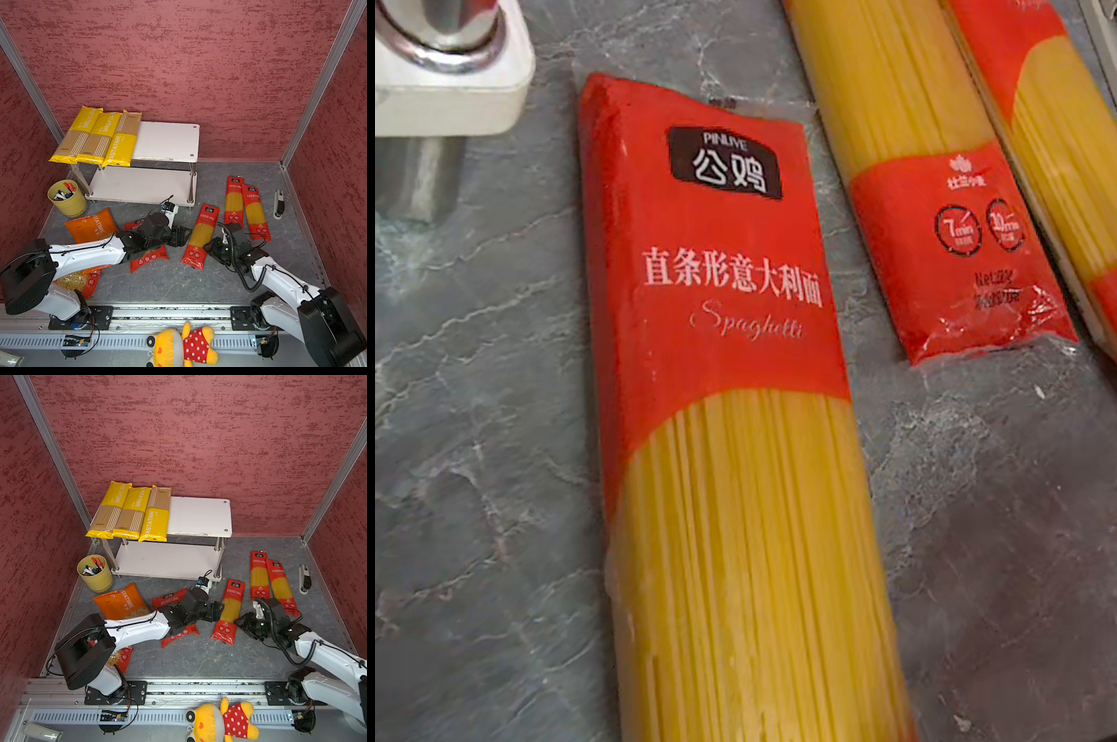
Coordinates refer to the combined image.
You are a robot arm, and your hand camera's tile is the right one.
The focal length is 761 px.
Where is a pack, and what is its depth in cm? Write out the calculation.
Position in the image: (748, 570)
Opposite edges: (611, 603), (886, 580)
Span in pixels = sqrt((886 - 611)**2 + (603 - 580)**2) = 276 px
True span ~ 7.9 cm
Depth = focal length * true span / span in pixels = 761 * 7.9 / 276 = 21.8 cm
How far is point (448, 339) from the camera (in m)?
0.215
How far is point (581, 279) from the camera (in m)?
0.241
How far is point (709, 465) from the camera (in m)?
0.207
